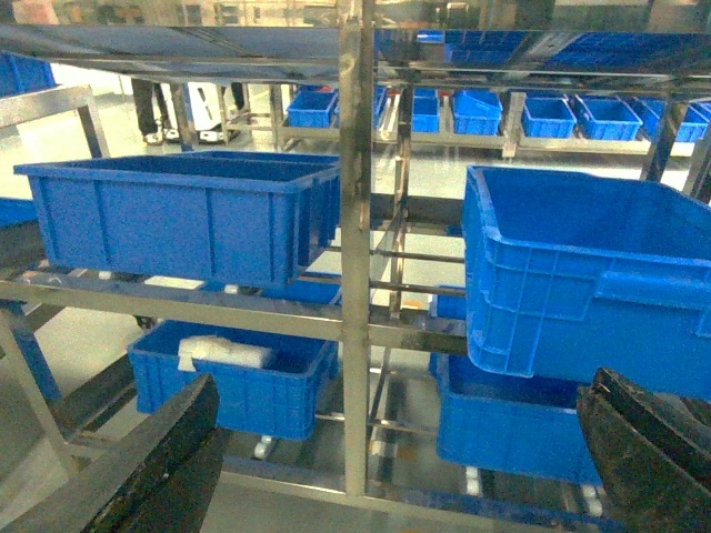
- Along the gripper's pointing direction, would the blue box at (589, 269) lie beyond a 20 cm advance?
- Yes
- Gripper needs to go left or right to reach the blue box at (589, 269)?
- Right
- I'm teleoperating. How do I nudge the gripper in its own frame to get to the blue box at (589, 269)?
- 21.2 cm to the right, then 14.5 cm down, then 30.5 cm forward
